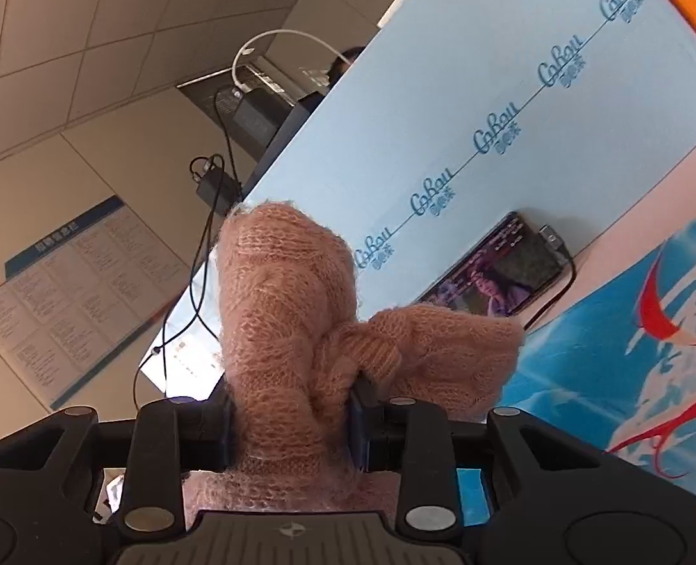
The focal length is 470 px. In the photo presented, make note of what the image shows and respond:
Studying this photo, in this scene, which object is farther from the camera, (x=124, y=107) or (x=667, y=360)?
(x=124, y=107)

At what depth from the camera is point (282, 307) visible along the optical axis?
0.120 m

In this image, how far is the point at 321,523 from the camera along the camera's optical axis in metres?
0.057

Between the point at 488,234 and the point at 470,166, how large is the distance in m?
0.065

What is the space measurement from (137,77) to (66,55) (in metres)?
0.860

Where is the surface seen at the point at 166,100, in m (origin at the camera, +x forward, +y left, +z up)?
(3.295, 1.372, 1.403)

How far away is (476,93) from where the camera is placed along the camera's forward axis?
38.6cm

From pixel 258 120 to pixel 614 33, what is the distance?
1.315 feet

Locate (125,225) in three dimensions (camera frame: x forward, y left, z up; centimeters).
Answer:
(255.9, 128.7, 33.0)

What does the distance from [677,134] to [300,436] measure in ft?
1.374

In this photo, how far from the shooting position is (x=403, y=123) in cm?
42.0

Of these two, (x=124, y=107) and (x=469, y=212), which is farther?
(x=124, y=107)

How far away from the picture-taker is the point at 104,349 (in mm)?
2141

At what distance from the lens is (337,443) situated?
115 millimetres

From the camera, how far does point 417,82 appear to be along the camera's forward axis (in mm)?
399

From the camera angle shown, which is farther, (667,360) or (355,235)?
(355,235)

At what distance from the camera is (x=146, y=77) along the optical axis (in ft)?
9.828

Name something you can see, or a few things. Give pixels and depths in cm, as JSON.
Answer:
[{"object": "printed mat", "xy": [689, 327], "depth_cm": 21.9}, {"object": "pink sweater", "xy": [286, 301], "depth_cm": 12.1}]
